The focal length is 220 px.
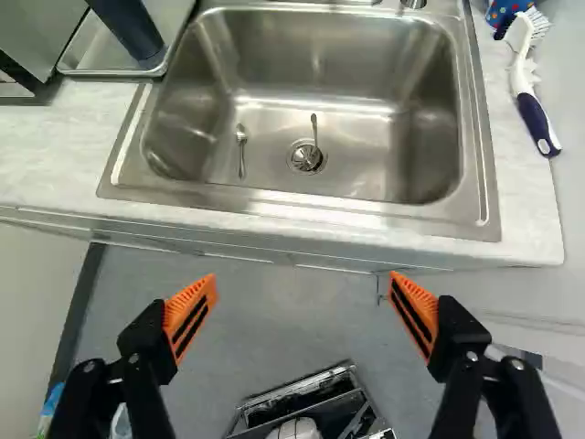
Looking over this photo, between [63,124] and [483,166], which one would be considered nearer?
[483,166]

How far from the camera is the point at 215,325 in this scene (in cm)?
110.8

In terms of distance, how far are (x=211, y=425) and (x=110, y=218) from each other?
114.6 cm

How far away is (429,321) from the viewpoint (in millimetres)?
124

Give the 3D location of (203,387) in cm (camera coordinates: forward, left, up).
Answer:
(104.3, 47.0, -76.2)

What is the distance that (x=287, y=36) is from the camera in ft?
1.611

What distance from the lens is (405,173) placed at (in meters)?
0.537

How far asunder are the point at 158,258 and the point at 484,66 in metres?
1.447

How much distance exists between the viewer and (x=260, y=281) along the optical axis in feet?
3.784

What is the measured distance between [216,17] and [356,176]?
1.560 feet

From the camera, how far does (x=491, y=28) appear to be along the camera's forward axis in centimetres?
41.4

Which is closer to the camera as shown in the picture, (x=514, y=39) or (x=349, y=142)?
(x=514, y=39)

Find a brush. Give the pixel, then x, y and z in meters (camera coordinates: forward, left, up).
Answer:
(530, 95), at (0.342, -0.374, 0.218)

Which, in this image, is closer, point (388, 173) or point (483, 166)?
point (483, 166)

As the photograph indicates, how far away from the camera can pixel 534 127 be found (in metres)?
0.341

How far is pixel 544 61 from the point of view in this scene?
13.83 inches

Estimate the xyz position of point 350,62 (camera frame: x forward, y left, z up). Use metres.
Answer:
(0.526, -0.120, 0.403)

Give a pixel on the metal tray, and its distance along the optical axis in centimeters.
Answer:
(109,70), 40.8 centimeters

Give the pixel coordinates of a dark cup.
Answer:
(133, 33)

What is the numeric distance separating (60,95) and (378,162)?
70.8 cm
